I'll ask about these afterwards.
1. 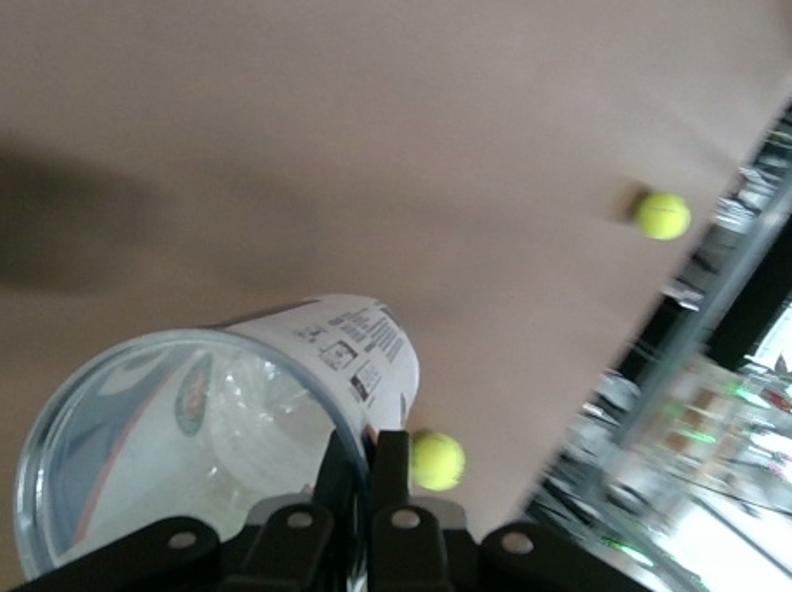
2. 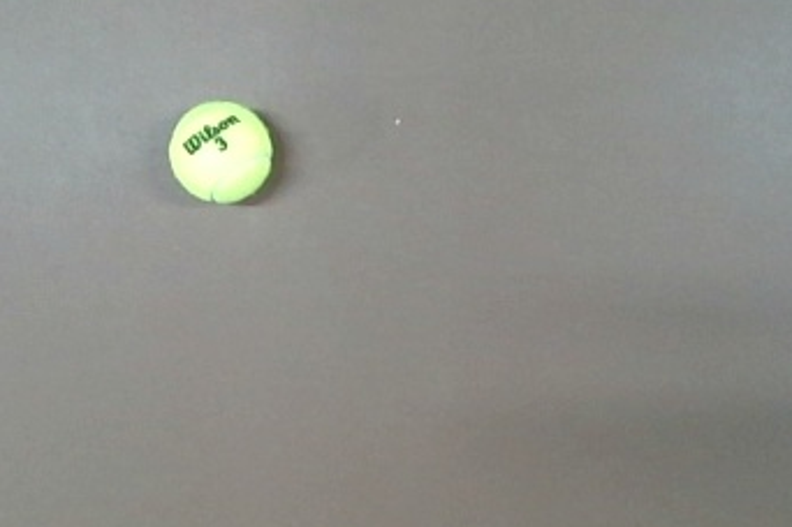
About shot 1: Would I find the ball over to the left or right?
right
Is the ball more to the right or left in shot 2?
left
